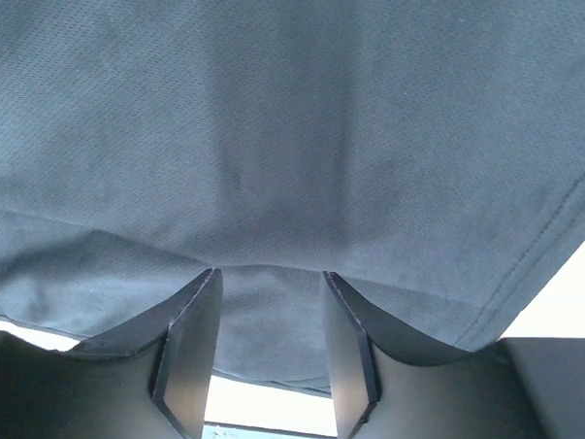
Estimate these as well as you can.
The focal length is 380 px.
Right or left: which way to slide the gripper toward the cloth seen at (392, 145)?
Right.
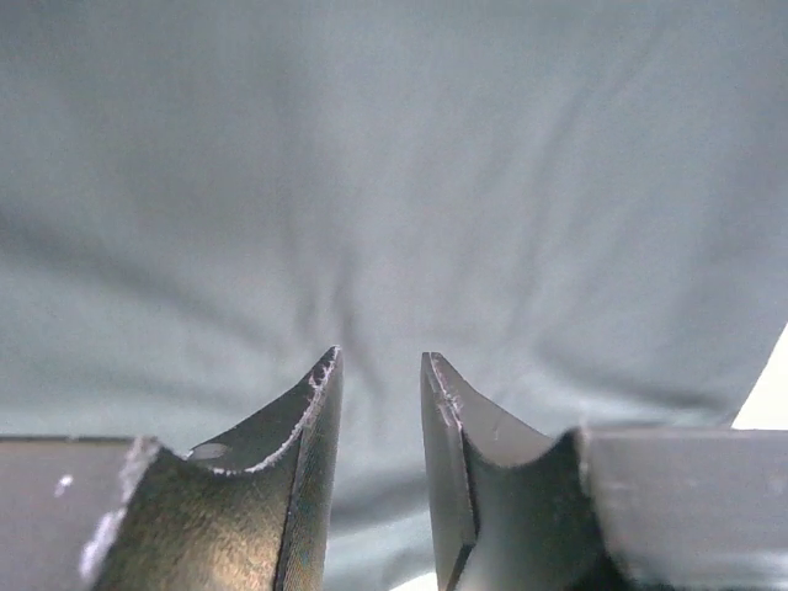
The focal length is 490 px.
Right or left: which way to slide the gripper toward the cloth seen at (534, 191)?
Right.
